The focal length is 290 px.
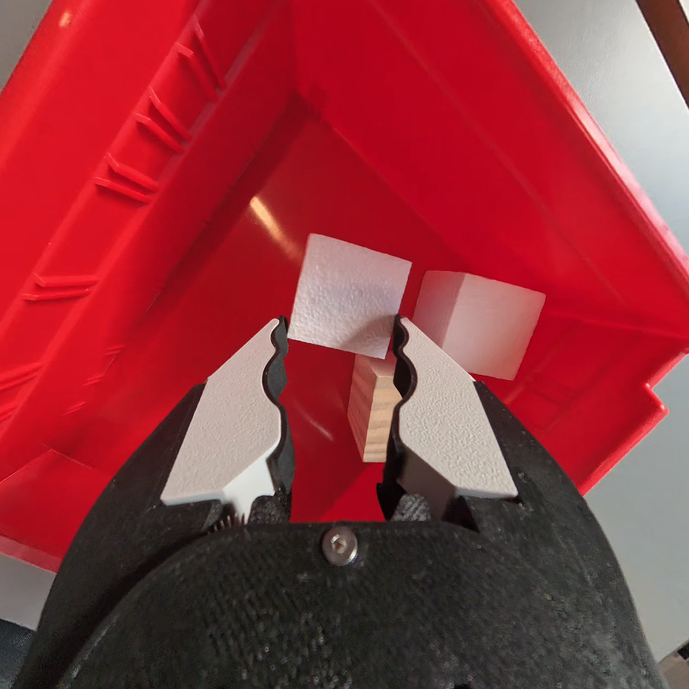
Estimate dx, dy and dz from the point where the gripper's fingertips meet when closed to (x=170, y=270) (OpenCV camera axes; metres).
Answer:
(-0.096, -0.029, 0.010)

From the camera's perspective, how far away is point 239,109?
0.123m

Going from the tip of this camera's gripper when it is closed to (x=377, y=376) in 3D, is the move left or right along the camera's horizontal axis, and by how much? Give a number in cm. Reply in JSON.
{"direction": "right", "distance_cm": 1.8}

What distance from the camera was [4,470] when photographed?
15.4 cm

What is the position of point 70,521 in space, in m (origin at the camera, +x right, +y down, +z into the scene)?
(-0.156, 0.101, 0.165)

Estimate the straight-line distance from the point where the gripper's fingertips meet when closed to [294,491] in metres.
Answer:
0.148

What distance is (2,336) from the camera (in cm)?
9.7

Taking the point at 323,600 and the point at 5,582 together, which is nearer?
the point at 323,600

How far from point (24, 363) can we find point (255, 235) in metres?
0.118

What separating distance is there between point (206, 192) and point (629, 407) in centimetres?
21.5

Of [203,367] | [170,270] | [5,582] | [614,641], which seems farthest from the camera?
[5,582]

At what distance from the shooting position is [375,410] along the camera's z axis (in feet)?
0.489

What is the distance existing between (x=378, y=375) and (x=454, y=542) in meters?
0.096

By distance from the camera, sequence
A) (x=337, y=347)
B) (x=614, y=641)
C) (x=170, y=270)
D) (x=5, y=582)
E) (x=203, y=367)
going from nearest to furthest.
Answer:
(x=614, y=641) → (x=337, y=347) → (x=170, y=270) → (x=203, y=367) → (x=5, y=582)

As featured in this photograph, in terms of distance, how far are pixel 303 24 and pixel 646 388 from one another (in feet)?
0.652

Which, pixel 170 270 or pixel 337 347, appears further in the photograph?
pixel 170 270

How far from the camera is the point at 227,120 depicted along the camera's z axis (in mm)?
121

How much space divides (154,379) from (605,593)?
0.214 m

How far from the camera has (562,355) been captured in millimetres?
154

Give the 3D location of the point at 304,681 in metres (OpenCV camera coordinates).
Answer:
(-0.005, 0.043, 0.037)

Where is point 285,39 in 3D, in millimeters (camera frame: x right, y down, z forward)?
(-24, -123, 116)

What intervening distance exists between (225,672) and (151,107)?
134 millimetres

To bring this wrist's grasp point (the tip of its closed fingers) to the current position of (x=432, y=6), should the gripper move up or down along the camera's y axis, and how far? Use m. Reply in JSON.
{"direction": "up", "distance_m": 0.078}

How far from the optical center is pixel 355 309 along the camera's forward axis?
5.35 inches

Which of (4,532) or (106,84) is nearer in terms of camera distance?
(106,84)

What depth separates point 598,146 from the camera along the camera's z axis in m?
0.083

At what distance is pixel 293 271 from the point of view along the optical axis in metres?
0.179
